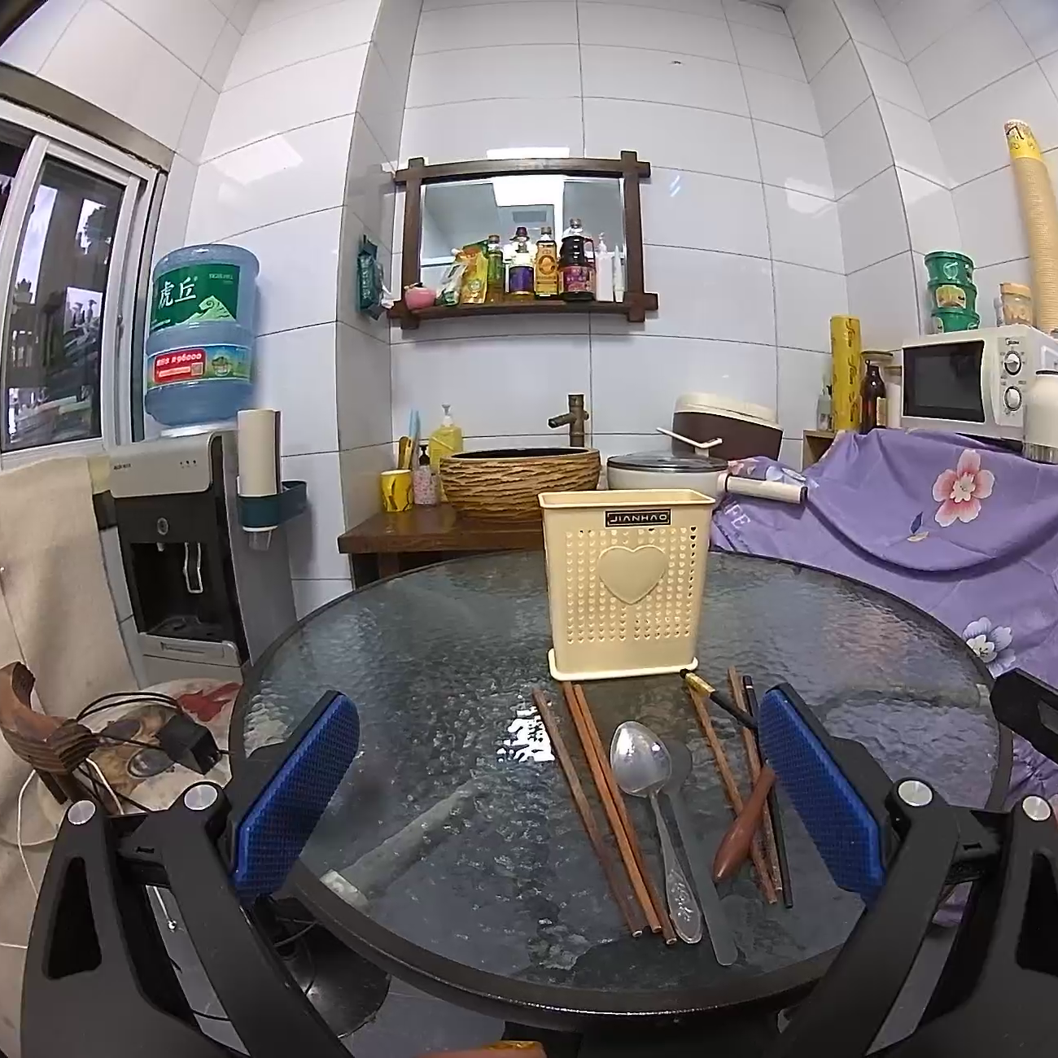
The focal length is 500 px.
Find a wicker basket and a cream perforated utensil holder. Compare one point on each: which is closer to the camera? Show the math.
Wicker basket: at (495, 487), depth ≈ 104.2 cm
Cream perforated utensil holder: at (626, 553), depth ≈ 39.9 cm
Compare the depths: 39.9 < 104.2
Answer: cream perforated utensil holder
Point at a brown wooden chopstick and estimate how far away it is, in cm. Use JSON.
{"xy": [540, 699], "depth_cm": 39.7}
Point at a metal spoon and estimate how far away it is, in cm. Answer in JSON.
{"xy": [640, 758], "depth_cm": 29.1}
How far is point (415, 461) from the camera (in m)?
1.36
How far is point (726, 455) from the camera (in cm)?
121.6
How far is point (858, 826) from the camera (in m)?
0.06
